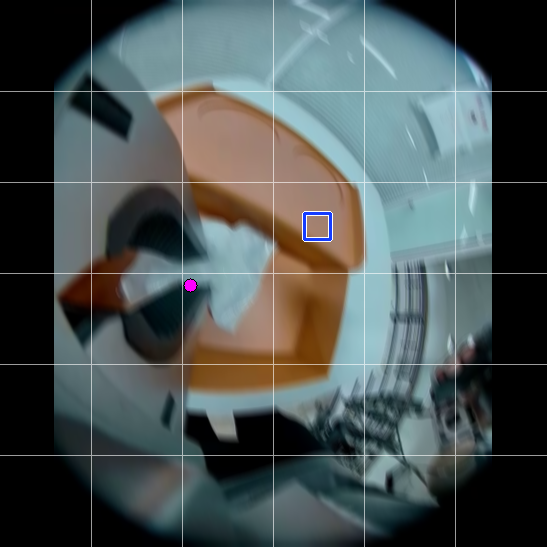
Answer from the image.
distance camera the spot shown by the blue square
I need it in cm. approximately 10.9 cm
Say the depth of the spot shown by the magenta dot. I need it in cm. approximately 9.9 cm
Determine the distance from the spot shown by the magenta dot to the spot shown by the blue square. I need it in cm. approximately 12.3 cm
